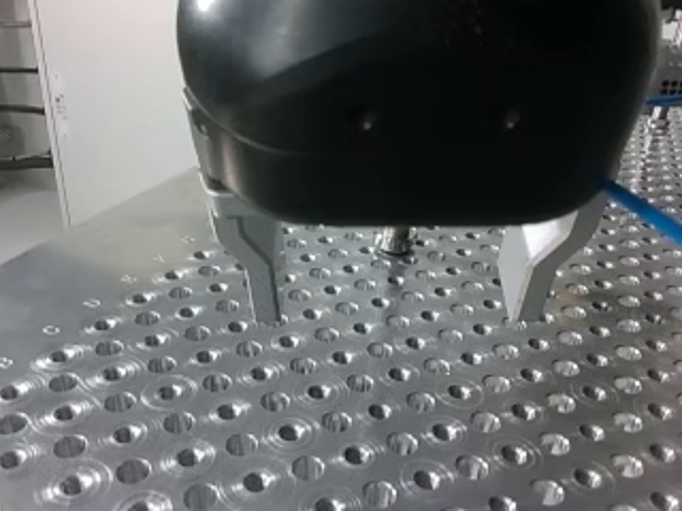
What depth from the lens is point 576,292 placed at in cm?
26.8

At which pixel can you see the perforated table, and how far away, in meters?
[212, 426], 0.183 meters

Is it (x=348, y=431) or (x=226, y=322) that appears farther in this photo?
(x=226, y=322)

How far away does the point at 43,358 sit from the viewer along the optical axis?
0.205 metres

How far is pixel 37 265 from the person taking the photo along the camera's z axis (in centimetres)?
25.7

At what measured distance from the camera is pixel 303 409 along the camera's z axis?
7.54 inches

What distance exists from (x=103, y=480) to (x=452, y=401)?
0.336ft

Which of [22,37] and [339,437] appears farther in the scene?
[22,37]

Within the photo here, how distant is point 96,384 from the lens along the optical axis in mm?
196

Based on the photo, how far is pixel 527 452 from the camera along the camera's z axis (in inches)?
7.19

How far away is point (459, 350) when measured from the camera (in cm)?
22.5

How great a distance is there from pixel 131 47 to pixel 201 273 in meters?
1.294

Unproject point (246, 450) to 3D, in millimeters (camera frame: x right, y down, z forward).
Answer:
(-26, 54, 177)

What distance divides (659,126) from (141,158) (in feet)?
4.108

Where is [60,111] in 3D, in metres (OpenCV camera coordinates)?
(-0.667, -0.342, 1.567)

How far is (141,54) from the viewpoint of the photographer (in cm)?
140.8

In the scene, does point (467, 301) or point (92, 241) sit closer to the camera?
point (467, 301)

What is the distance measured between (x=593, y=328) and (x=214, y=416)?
0.480 ft
